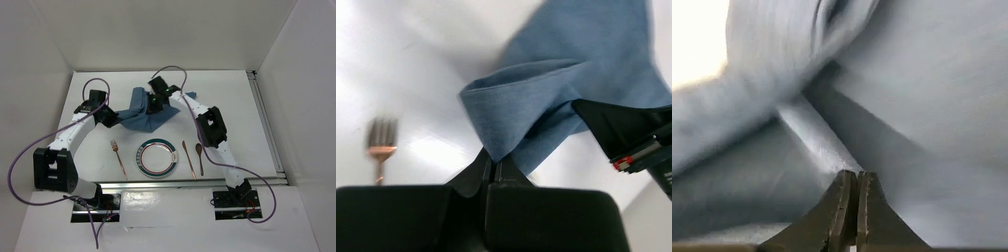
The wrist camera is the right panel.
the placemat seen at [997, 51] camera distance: 0.138 meters
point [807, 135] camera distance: 0.180 meters
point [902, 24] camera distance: 0.154 meters
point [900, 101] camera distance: 0.165 meters
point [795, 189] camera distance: 0.193 meters
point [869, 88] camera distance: 0.172 meters
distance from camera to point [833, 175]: 0.174 meters
